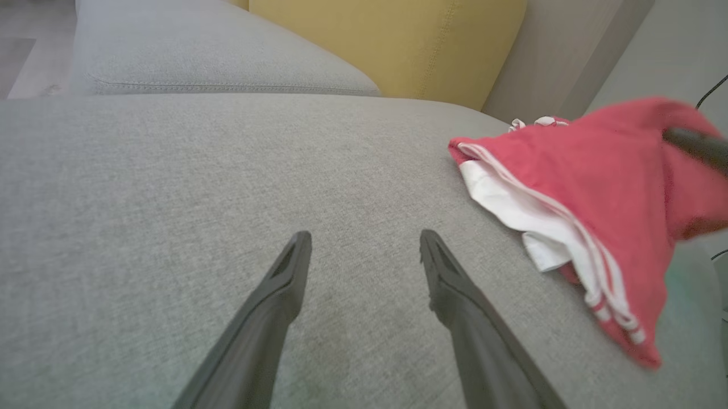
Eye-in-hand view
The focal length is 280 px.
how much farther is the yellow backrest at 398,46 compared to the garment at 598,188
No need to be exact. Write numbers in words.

Forty-five centimetres.

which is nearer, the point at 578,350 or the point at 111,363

The point at 111,363.

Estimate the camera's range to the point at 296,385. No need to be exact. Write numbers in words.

Nine centimetres.

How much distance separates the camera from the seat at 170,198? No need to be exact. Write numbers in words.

Thirteen centimetres.

